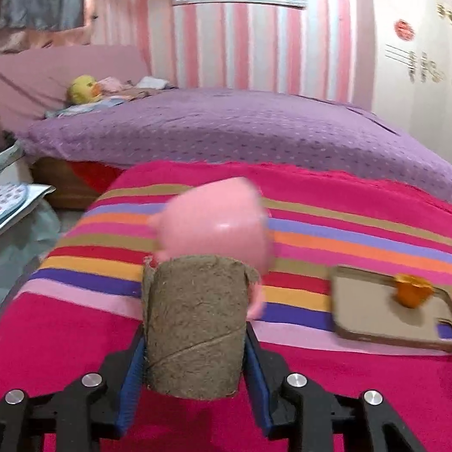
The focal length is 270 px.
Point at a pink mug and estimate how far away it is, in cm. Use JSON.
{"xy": [215, 227], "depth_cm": 16.4}
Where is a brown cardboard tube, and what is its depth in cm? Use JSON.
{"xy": [195, 325], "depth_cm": 9.6}
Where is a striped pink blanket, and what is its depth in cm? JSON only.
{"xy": [193, 443], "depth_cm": 11.9}
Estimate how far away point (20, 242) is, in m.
0.504
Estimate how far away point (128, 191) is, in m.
0.318
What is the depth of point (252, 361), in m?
0.089
